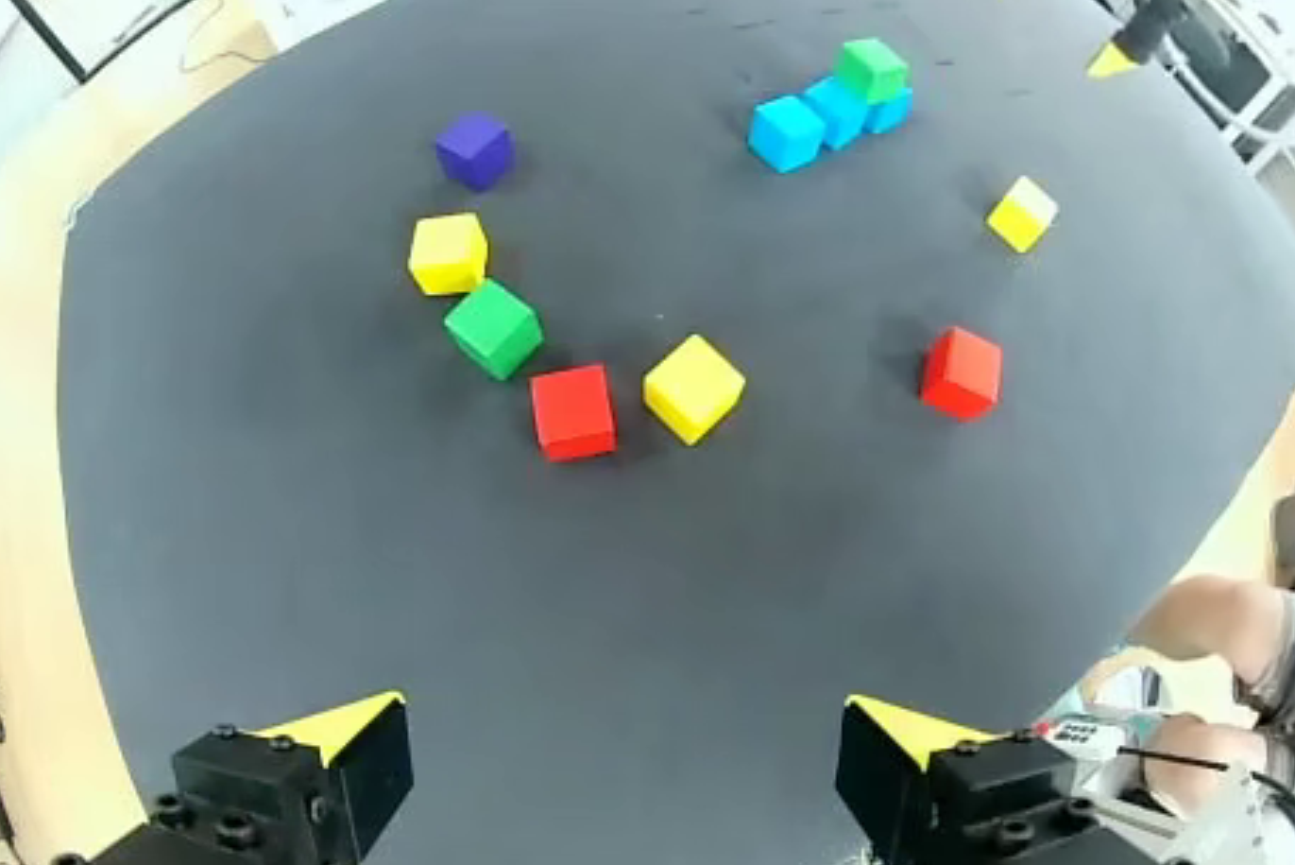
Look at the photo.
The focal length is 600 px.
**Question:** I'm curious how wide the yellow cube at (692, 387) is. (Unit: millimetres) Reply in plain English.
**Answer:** My estimate is 36 millimetres.

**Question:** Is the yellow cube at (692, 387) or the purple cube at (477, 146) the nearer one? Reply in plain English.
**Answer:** The yellow cube sits closer.

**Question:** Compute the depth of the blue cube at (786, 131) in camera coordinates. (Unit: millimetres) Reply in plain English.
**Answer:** Somewhere near 273 millimetres.

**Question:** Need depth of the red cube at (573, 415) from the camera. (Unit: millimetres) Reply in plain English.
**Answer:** About 240 millimetres.

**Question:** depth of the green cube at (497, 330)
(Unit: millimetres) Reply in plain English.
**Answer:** 249 millimetres from the camera.

